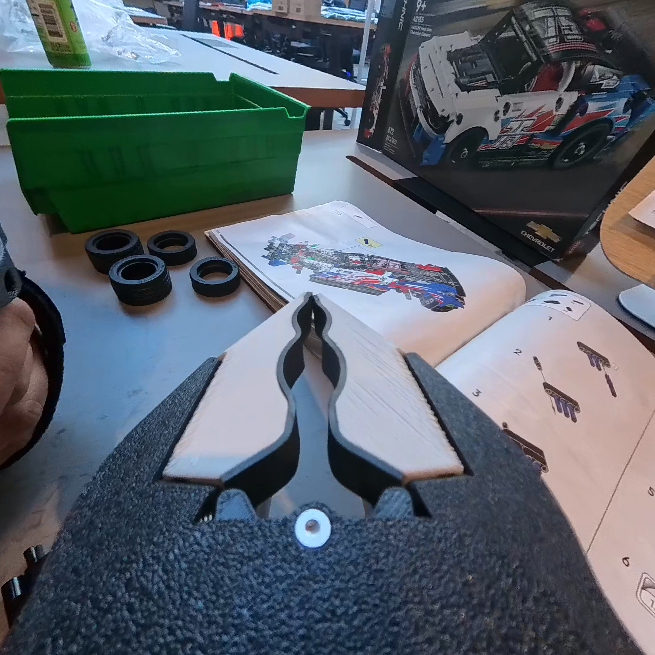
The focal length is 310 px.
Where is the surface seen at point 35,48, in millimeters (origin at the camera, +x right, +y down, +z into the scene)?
(-515, -492, 530)

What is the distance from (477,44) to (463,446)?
52.8 cm

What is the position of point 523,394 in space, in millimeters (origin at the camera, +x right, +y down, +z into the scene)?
(116, 40, 190)

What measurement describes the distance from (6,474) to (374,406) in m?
0.202

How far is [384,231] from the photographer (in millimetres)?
378

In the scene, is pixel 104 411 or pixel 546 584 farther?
pixel 104 411

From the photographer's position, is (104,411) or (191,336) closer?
(104,411)

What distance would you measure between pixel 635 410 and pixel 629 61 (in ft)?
1.010

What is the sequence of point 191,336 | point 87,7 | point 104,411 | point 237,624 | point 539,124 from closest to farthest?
point 237,624 → point 104,411 → point 191,336 → point 539,124 → point 87,7

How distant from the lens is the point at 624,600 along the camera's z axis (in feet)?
0.496

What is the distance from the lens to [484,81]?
40.3 cm

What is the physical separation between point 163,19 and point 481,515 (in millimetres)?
3066

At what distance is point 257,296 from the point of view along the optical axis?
27.7 cm

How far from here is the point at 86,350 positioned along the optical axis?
0.214 m

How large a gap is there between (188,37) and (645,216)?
146.3 centimetres

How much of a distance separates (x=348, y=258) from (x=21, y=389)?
255 mm

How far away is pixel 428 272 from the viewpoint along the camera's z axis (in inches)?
10.83

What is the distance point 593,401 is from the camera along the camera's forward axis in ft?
0.667

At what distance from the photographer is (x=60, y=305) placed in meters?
0.239

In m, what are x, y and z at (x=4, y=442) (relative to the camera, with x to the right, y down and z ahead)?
(-0.135, 0.048, 0.125)

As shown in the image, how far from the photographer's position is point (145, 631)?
4.0 cm

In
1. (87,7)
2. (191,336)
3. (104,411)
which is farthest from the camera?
(87,7)

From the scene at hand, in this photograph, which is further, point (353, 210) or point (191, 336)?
point (353, 210)
